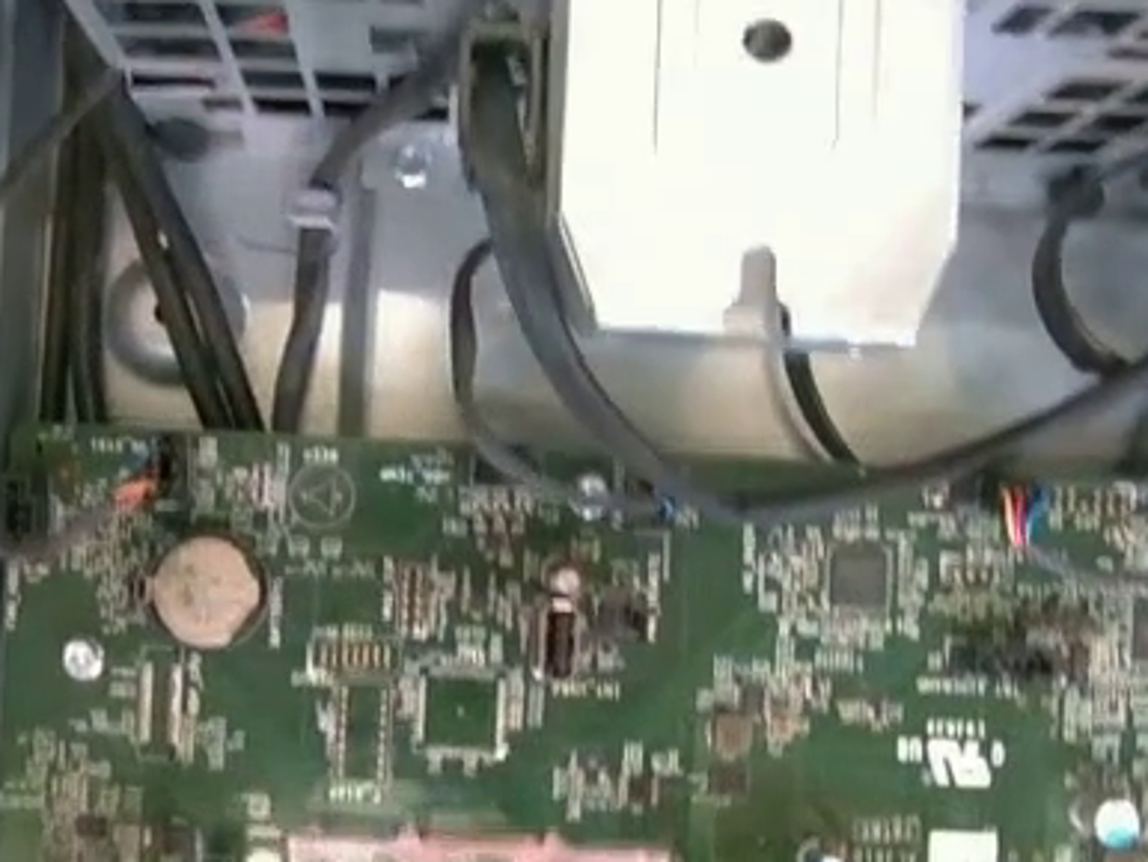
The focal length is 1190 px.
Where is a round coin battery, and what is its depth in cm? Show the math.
Pixel: (203, 581)
Endpoints: (167, 552), (245, 629)
Size in the image = sqrt((245 - 167)**2 + (629 - 552)**2) = 110 px
Physical size ~ 2.0 cm
Distance from the camera = focal length * physical size / size in the image = 1190 * 2.0 / 110 = 21.6 cm
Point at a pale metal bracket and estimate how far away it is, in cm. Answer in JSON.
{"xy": [762, 52], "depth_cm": 14.4}
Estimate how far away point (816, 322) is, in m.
0.142
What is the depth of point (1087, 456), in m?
0.232
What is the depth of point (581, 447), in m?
0.225
